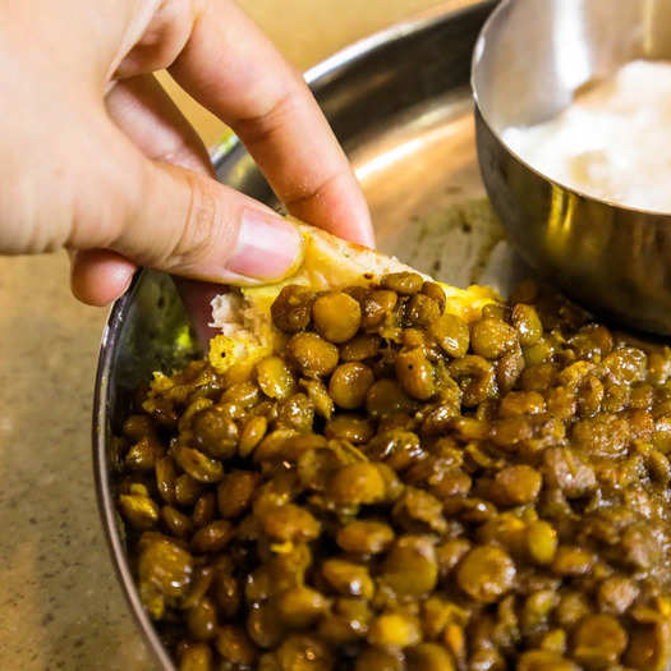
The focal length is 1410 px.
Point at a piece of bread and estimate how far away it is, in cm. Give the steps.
Position in the image: (317, 276)
Endpoints: (212, 320), (493, 292)
Span in the image = √((493 - 212)² + (320 - 292)²) = 282 px
True span ≈ 7.0 cm
Distance from the camera = focal length · true span / span in the image = 1410 · 7.0 / 282 = 35.0 cm
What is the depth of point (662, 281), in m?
0.34
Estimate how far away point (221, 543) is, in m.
0.31
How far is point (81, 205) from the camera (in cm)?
28.9
